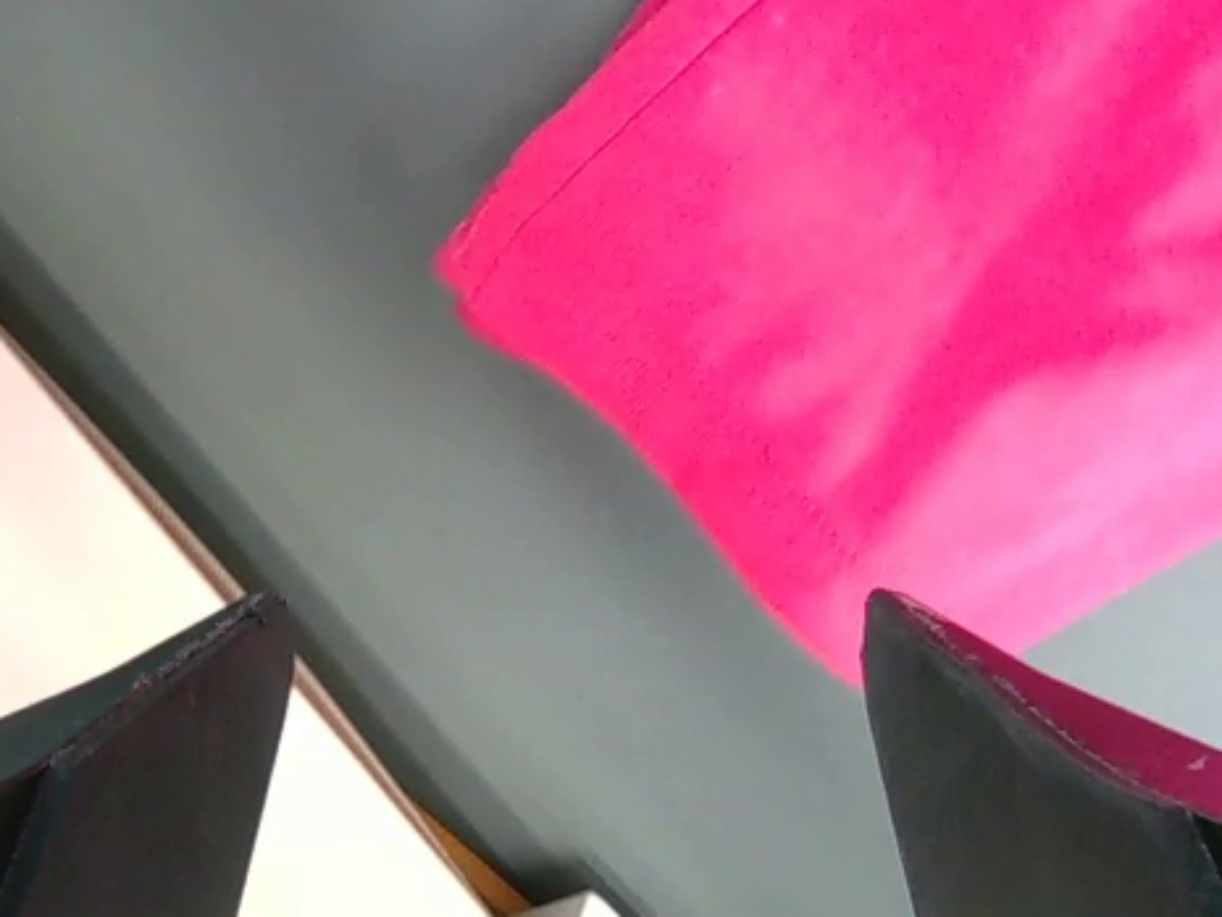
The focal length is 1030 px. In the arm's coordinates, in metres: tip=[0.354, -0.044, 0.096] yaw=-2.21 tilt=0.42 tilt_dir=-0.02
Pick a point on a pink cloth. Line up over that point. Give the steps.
Pink cloth: at (957, 224)
Spot straight below the gripper: (664, 407)
Gap right in the image ≈ 0.050 m
Gap up in the image ≈ 0.041 m
Image right, in the arm's axes = (cos(yaw), sin(yaw)) = (cos(-2.21), sin(-2.21)) = (-0.597, -0.803)
Image up, in the arm's axes = (-sin(yaw), cos(yaw)) = (0.803, -0.597)
Move = gap right × image right + gap up × image up = 0.050 × (-0.597, -0.803) + 0.041 × (0.803, -0.597) = (0.003, -0.065) m
New position = tip + move = (0.354, -0.044) + (0.003, -0.065) = (0.357, -0.109) m
Length of the move = √(0.003² + (-0.065)²) = 0.065 m
Lined up already (within 0.02 m)? 0.065 ≥ 0.02, so no
